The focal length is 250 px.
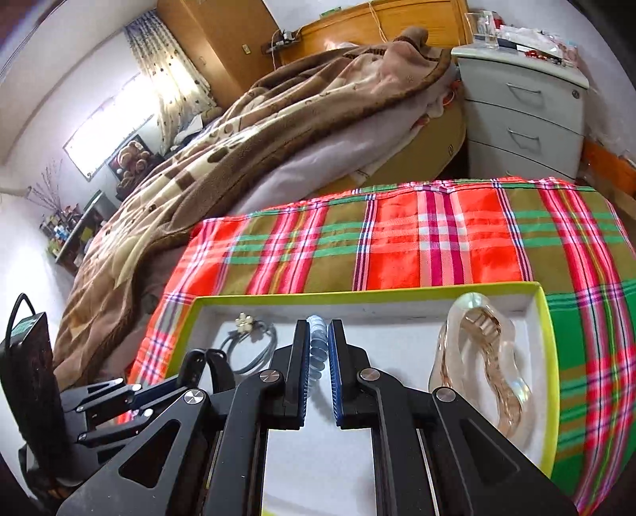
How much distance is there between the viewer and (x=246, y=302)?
19.3cm

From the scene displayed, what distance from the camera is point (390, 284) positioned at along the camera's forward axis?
0.176 meters

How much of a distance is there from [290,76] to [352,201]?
3.812 ft

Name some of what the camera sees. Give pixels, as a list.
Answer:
- bed (239,139)
- box (543,357)

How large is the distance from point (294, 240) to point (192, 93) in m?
2.482

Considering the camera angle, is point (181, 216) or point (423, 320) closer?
point (423, 320)

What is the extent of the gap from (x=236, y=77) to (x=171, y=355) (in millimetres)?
1916

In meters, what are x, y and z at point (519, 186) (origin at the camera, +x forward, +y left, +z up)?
(0.169, -0.200, 0.079)

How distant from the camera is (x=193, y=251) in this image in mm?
329

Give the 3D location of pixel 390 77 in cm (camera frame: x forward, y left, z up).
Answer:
(49.1, -19.8, 50.8)

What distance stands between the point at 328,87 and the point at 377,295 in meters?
0.881

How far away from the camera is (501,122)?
0.446 m

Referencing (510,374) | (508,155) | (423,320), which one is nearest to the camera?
(510,374)

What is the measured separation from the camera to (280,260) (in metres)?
0.240

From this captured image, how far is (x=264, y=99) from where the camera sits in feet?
3.074

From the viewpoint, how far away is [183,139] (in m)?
1.760

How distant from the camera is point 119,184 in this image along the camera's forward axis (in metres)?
1.516

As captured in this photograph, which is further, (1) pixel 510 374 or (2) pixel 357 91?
(2) pixel 357 91
